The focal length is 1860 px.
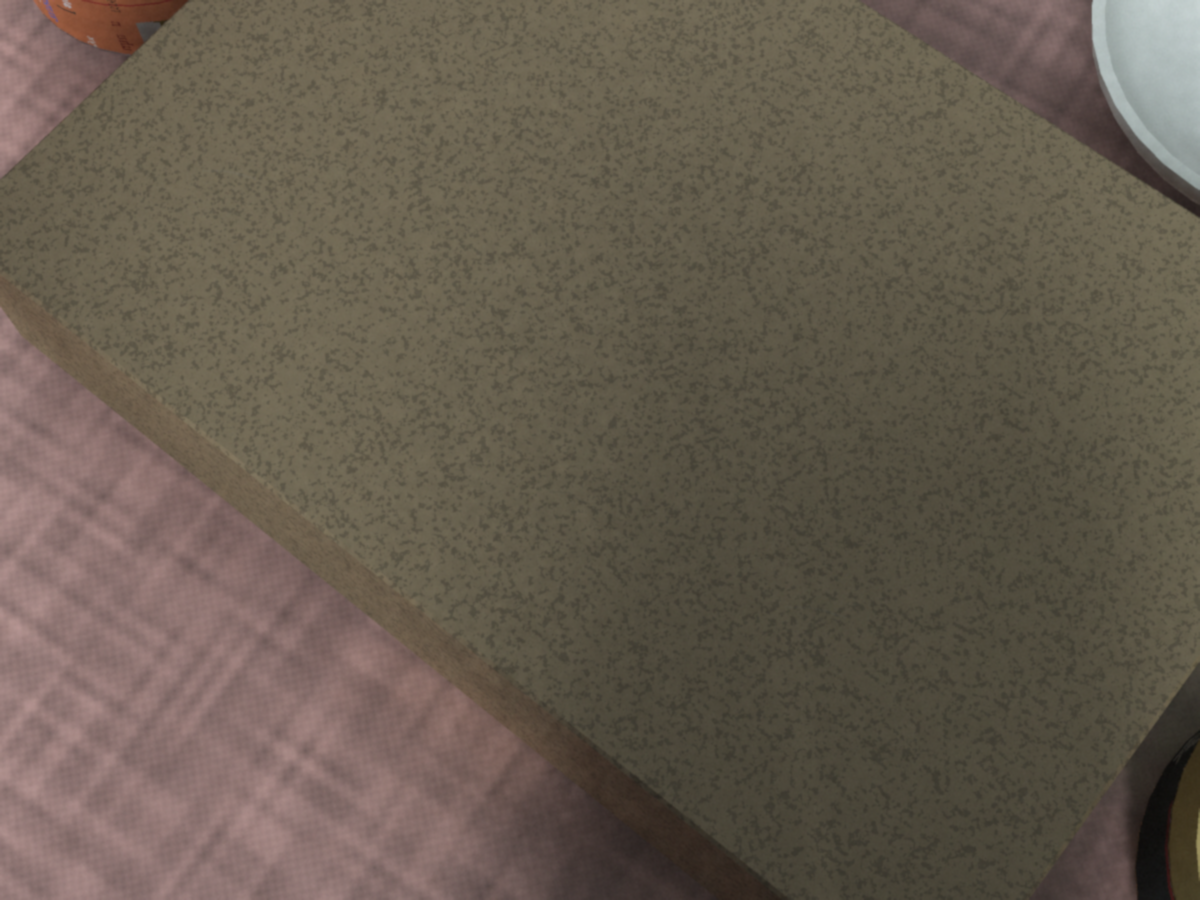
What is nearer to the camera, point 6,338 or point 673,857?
point 673,857

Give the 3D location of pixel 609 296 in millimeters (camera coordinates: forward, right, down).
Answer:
(378, 2, -31)

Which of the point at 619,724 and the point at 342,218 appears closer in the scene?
the point at 619,724

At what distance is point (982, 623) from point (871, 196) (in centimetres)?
9.3

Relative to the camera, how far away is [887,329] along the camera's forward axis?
1.226 feet

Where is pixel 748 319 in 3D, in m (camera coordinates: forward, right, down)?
(0.375, 0.030, -0.026)

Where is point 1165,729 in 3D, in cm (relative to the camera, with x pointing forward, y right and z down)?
(39.5, 12.0, 5.9)

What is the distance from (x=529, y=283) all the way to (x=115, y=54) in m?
0.15

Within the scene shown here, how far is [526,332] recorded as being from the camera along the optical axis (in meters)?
0.38

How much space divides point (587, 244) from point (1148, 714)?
0.14m

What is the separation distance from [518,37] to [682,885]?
0.18 meters

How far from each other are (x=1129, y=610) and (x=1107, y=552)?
0.039 ft

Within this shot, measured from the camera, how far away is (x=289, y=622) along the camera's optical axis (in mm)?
408

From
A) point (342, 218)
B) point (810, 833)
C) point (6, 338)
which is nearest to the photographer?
point (810, 833)

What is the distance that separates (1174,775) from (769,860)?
0.09 m

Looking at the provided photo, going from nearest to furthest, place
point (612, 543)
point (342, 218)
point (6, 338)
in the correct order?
point (612, 543), point (342, 218), point (6, 338)

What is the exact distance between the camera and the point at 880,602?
13.88 inches

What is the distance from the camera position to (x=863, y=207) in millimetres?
384

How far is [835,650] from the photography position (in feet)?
1.15

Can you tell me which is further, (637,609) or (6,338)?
(6,338)

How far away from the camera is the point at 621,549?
358mm

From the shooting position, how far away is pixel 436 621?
354mm

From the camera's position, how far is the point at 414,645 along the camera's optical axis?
0.40m
